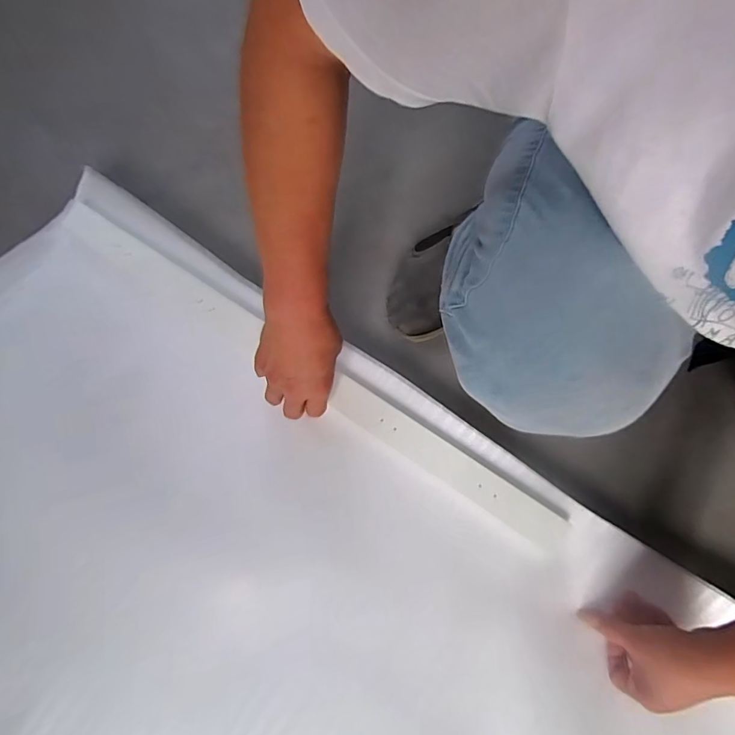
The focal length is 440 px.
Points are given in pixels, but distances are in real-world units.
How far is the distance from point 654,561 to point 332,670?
363 millimetres

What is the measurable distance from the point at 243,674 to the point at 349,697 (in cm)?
11.0

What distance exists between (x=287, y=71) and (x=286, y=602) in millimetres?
479

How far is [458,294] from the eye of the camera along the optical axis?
267mm

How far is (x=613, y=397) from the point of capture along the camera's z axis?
21.9cm

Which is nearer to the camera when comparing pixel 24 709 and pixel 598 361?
pixel 598 361

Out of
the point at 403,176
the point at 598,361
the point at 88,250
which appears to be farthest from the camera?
the point at 403,176

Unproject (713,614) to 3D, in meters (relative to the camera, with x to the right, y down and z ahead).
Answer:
(0.358, 0.256, 0.454)

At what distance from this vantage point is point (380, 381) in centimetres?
51.2

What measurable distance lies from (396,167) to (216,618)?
0.60 metres

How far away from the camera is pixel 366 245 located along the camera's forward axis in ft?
1.98

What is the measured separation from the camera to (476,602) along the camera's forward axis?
1.570 ft

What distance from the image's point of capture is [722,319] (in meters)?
0.22

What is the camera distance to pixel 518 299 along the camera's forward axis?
225mm

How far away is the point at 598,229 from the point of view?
223 mm

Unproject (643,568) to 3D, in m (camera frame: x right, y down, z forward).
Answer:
(0.299, 0.218, 0.474)

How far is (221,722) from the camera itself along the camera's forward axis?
433 mm

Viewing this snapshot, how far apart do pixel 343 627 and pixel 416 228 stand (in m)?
0.50

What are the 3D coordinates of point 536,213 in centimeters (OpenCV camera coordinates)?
(9.5, -8.6, 24.4)

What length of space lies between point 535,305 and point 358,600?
394mm

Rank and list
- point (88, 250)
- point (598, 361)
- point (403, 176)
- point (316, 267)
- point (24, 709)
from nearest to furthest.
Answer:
point (598, 361) < point (316, 267) < point (24, 709) < point (88, 250) < point (403, 176)

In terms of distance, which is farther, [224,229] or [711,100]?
[224,229]

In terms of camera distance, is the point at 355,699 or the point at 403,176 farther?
the point at 403,176
